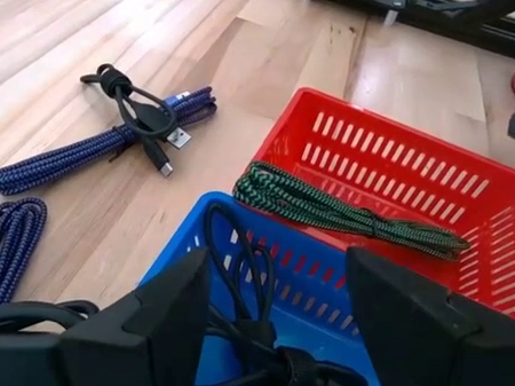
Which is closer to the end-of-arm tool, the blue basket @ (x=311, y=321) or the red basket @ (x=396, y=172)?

blue basket

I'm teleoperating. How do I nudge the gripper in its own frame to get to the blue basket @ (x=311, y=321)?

right by 2.5 cm / down by 7.6 cm / forward by 7.2 cm

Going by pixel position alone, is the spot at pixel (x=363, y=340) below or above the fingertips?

below

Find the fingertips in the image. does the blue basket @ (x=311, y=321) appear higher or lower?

lower

